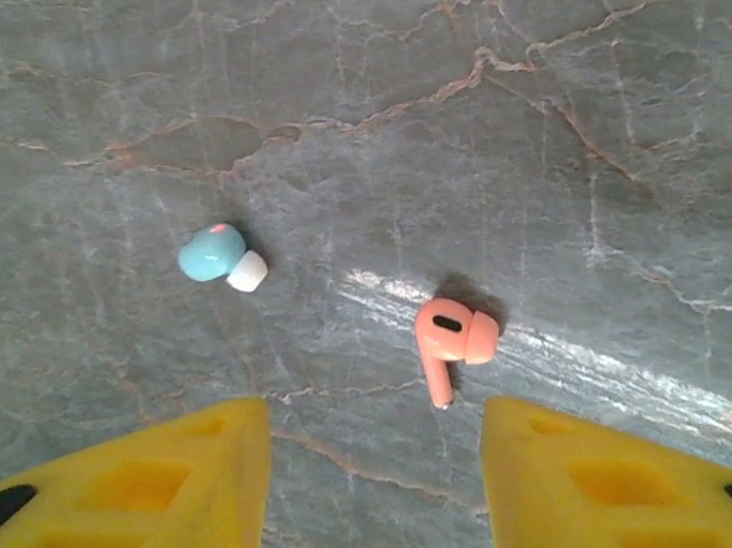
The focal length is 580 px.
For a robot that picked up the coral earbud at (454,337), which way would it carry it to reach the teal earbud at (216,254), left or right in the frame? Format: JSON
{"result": "left"}
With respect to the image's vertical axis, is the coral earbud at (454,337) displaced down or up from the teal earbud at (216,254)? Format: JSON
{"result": "down"}
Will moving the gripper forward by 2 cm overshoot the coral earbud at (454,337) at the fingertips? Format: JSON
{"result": false}
